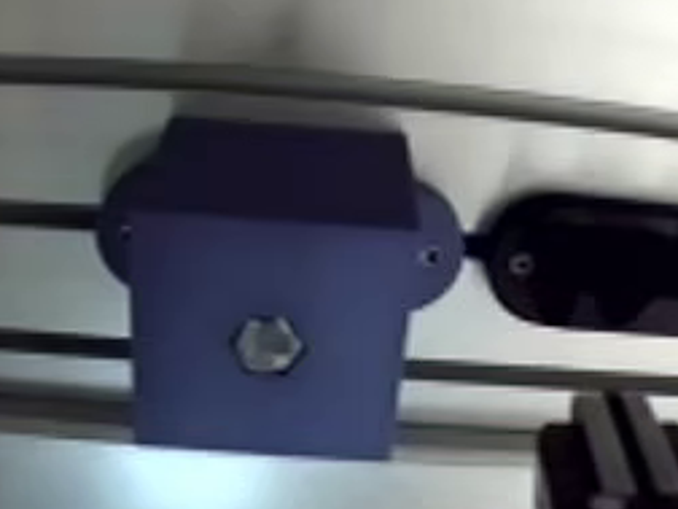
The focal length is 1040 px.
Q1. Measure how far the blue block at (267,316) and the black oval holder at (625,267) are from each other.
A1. 0.118 m

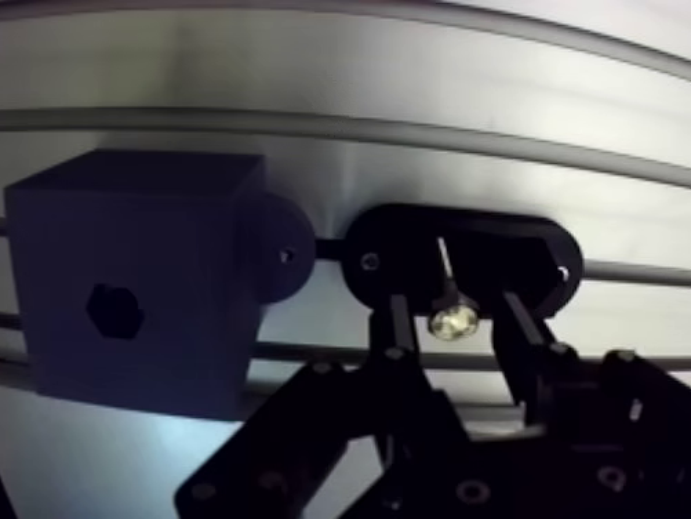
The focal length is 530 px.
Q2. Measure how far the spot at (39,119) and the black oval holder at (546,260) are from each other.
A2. 0.226 m

